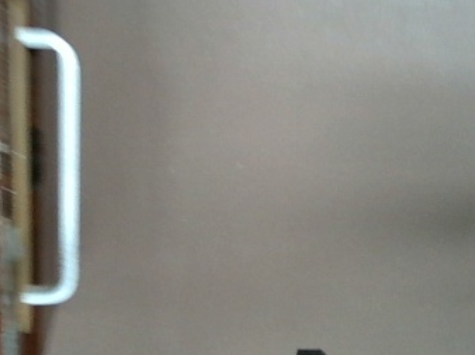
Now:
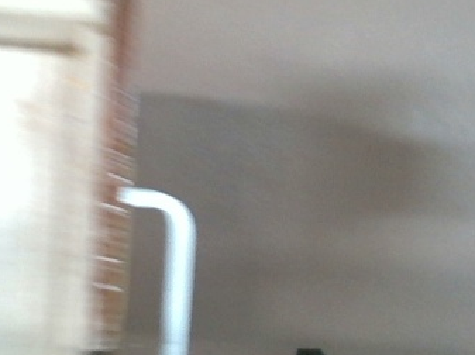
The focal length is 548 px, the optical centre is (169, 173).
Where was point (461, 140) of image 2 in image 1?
out of view
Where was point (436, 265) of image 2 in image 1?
out of view
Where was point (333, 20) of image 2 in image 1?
out of view
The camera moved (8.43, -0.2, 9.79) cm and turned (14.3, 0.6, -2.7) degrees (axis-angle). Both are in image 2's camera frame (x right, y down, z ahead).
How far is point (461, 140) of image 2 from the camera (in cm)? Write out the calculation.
Match in image 1: out of view, so can't triangulate
Depth by eye ~ 40.5 cm
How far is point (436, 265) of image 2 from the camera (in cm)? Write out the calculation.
Match in image 1: out of view, so can't triangulate
Depth by eye ~ 40.3 cm
